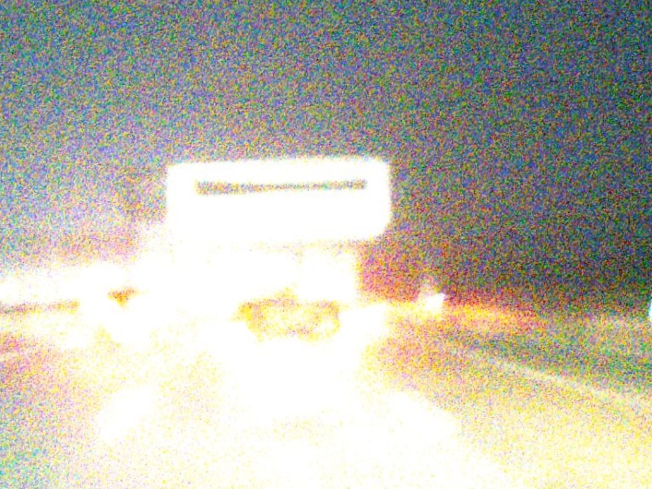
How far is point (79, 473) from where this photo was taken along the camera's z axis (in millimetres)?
12603

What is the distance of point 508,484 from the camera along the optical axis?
12142mm

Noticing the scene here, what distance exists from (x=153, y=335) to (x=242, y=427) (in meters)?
18.0

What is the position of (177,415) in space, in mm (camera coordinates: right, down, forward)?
(-1485, 1635, 14832)

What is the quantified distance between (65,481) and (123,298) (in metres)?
20.9

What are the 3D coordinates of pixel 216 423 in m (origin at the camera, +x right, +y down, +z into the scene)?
(-1.09, 1.71, 14.81)

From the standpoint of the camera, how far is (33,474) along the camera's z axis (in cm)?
1229

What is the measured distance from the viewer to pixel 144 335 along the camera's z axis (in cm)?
3258

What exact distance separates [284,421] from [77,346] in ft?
60.4

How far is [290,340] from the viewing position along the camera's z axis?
15027mm

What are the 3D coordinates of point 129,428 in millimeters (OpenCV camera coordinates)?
(-2297, 2040, 17228)

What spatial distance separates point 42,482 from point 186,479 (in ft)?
4.17

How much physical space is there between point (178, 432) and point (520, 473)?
3.62 meters

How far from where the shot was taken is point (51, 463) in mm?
13084

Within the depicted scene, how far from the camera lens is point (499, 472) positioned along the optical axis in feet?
43.3

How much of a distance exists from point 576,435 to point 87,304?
18.0 m

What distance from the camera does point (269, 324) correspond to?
15.1 m

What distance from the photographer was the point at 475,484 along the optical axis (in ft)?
39.8
